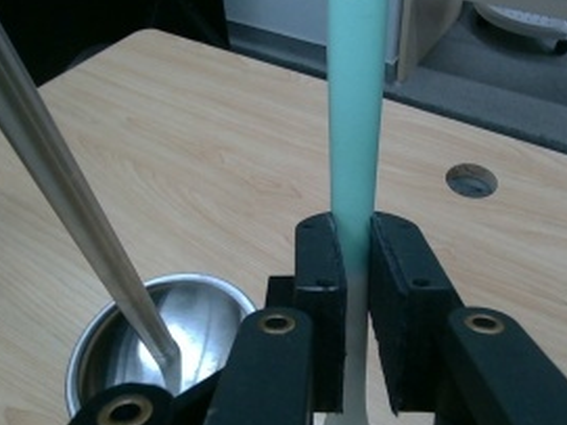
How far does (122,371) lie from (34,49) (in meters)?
1.592

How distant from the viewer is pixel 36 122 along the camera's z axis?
186mm

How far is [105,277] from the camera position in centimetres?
25.3

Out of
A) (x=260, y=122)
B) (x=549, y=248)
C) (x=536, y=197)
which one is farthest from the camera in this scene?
(x=260, y=122)

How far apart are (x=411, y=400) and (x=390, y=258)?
0.085ft

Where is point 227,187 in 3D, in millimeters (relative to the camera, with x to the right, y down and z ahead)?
(-56, -25, 466)

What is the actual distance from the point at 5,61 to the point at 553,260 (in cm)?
39.3

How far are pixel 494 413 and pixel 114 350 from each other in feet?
1.130

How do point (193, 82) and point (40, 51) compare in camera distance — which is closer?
point (193, 82)

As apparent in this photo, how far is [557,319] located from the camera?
33.1 centimetres

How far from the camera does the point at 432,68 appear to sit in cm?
163.5

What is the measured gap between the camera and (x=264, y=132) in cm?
52.1

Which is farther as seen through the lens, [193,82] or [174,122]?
[193,82]

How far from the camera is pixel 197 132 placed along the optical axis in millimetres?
532

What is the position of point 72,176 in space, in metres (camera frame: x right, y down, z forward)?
(-0.093, -0.016, 0.208)

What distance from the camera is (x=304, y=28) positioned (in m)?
1.707

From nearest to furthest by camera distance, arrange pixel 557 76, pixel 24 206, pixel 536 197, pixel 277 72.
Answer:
1. pixel 536 197
2. pixel 24 206
3. pixel 277 72
4. pixel 557 76

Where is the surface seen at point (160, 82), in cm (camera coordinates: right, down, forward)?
(-16.1, -17.1, 61.3)

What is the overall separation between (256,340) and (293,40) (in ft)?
5.987

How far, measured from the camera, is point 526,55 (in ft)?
5.361

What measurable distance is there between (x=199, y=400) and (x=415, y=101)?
1.570 meters

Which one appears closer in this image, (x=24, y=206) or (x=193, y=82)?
(x=24, y=206)

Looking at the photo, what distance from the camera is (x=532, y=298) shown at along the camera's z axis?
34.5 centimetres
